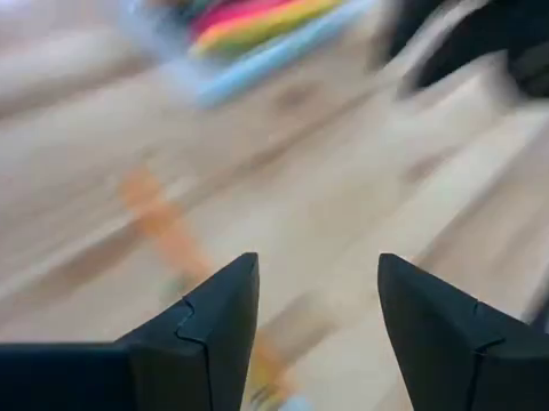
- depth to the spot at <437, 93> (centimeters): 36
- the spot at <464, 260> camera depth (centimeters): 29
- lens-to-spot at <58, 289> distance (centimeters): 19
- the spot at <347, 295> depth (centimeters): 25
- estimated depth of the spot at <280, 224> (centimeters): 25
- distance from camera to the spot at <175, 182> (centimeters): 24
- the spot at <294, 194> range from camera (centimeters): 26
